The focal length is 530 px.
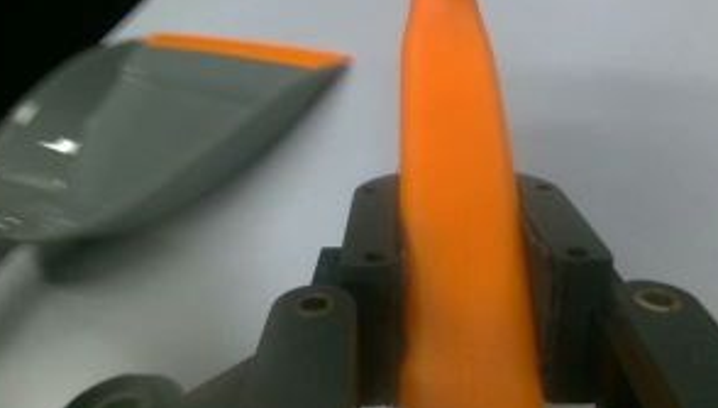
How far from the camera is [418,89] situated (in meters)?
0.093

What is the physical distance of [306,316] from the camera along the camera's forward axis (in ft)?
0.230

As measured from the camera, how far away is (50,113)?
0.321m

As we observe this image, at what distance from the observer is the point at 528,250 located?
0.083m

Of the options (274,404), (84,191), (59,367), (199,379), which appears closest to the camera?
(274,404)

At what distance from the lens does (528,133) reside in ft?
0.600

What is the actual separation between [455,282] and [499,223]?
0.012 m

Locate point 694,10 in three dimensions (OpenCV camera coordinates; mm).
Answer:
(122, -70, 179)

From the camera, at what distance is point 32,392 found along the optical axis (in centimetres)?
22.3

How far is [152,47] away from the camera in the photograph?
34.1 cm

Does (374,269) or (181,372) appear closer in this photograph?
(374,269)

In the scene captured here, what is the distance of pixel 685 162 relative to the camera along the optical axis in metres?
0.151

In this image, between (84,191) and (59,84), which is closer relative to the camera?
(84,191)

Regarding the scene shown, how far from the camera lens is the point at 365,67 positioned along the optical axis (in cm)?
24.6

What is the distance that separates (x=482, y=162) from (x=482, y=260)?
1.6 cm

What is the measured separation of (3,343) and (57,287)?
0.103 feet

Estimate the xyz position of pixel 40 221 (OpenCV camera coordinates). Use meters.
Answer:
(-0.147, 0.008, 0.258)

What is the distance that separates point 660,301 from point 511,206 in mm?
28

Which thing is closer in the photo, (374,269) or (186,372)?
(374,269)

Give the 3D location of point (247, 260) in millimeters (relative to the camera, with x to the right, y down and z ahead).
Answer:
(-42, 22, 210)

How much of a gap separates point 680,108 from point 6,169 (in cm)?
31.0

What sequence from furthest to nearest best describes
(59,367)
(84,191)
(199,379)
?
1. (84,191)
2. (59,367)
3. (199,379)

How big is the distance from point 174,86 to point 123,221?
10.6cm
